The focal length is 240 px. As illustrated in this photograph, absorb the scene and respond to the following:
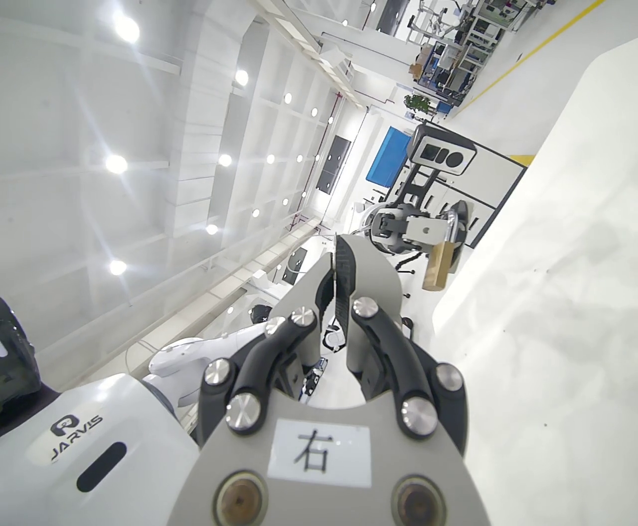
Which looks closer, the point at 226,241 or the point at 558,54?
the point at 558,54

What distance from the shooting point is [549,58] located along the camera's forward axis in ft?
7.232

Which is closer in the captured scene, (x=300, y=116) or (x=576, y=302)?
(x=576, y=302)

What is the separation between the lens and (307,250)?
669.4 centimetres

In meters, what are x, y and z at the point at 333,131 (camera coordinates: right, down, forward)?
(0.227, -3.228, 6.393)

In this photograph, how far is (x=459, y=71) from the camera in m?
4.731

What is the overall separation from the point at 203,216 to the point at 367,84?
5.303 meters

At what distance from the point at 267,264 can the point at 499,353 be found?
611.0 cm

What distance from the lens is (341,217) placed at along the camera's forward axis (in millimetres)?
6495

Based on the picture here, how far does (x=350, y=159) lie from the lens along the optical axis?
6.369 metres

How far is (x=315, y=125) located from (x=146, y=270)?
516.2cm

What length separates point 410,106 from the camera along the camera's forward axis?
549.5cm

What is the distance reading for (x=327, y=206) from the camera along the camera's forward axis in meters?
6.591

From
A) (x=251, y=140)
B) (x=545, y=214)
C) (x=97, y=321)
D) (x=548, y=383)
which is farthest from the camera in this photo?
(x=251, y=140)

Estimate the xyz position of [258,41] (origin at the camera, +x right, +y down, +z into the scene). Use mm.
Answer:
(-1066, -3325, 3574)

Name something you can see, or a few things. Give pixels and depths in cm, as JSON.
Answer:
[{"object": "padlock", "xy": [438, 266], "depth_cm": 24.7}]

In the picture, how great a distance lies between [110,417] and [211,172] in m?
4.152

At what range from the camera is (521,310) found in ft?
1.043
